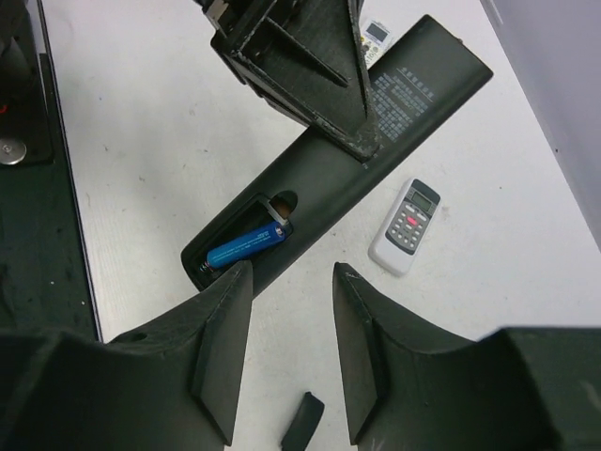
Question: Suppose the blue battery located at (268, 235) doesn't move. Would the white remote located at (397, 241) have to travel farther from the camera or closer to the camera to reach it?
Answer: closer

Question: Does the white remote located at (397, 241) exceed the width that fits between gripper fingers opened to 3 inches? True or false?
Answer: false

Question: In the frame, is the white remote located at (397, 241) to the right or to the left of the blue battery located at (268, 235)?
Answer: right

